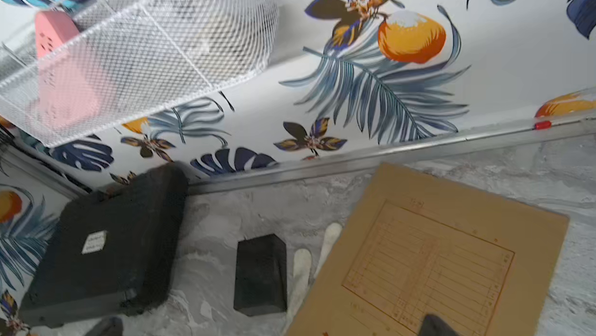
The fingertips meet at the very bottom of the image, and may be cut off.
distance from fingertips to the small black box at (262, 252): 42.9cm
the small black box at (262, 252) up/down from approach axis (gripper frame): 27.5cm down
